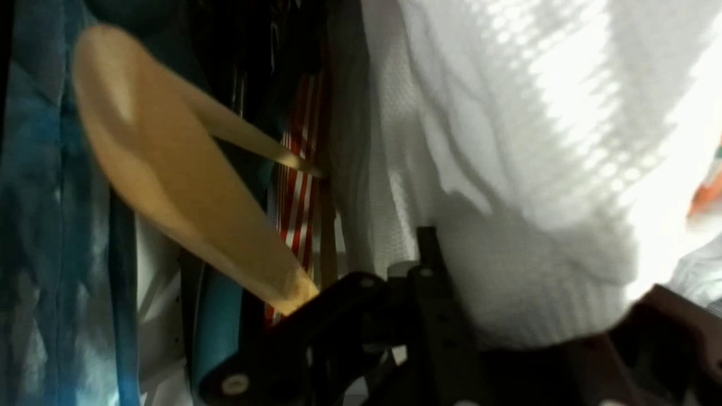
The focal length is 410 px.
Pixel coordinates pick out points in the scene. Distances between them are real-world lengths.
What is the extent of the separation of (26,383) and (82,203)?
67 millimetres

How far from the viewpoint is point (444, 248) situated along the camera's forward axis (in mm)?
134

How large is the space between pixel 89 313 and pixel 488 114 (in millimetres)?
161

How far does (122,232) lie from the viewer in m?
0.163

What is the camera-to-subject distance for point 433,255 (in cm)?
12.9

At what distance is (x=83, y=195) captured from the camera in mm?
159

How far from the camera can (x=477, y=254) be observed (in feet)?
0.391

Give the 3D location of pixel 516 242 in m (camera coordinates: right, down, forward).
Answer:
(0.040, 0.010, 0.108)

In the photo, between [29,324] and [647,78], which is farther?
[29,324]

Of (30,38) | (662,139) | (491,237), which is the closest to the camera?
(662,139)

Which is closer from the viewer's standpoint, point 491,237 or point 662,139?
point 662,139

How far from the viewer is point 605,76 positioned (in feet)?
0.304

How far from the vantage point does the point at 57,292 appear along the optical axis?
0.510 ft

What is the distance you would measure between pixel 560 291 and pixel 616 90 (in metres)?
0.048

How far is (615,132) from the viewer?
0.091 meters

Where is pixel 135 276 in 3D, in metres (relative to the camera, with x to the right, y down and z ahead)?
(-0.092, 0.029, 0.168)

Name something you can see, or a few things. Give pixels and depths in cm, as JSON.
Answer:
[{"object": "blue garment", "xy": [56, 237], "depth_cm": 15.6}, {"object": "white shirt", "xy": [542, 168], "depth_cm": 9.9}]

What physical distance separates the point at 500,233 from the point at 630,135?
3.8 cm
